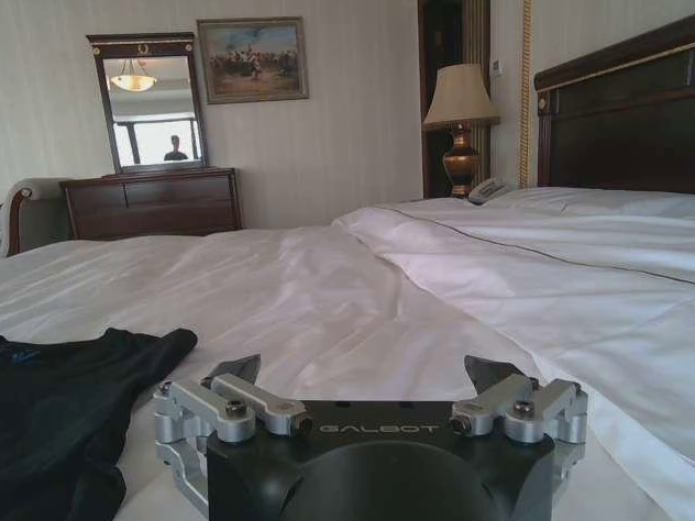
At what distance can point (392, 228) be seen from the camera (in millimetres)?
1140

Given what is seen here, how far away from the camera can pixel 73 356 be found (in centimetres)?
55.3

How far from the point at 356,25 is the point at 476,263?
340.1 cm

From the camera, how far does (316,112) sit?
3.555 metres

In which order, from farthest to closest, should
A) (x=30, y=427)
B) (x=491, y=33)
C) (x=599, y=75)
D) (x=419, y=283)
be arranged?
(x=491, y=33)
(x=599, y=75)
(x=419, y=283)
(x=30, y=427)

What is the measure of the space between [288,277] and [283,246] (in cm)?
35.8

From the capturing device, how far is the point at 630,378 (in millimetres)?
345

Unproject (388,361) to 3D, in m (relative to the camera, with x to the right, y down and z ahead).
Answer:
(0.046, 0.112, 0.476)

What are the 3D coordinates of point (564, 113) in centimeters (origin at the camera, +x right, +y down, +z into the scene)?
(94.6, -64.0, 187.6)

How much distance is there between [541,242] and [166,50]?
339.2 centimetres

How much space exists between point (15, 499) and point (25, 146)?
3.792m

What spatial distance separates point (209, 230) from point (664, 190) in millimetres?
2650

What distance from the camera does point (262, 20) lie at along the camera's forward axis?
3.336 m

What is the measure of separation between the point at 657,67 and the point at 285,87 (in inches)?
104.58

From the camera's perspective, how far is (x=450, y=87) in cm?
233.4

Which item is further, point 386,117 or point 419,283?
point 386,117

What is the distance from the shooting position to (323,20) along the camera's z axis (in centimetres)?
342.3

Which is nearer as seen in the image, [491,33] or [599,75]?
[599,75]

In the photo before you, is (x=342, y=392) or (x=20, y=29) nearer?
(x=342, y=392)

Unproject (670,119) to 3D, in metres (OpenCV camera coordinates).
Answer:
(1.045, -0.458, 1.396)

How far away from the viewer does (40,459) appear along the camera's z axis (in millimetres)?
346

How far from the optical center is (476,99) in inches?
90.71

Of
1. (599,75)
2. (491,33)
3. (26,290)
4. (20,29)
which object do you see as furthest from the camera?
(20,29)
